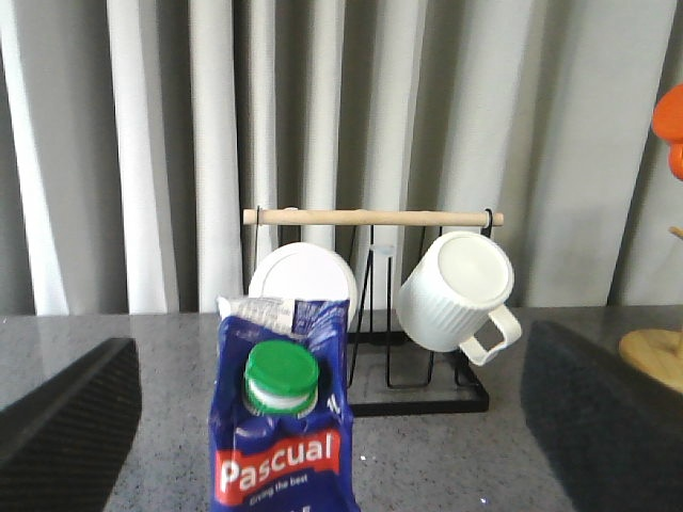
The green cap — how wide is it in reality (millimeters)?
Approx. 29mm.
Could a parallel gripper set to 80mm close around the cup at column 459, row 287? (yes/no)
No.
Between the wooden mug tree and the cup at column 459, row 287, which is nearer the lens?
The cup.
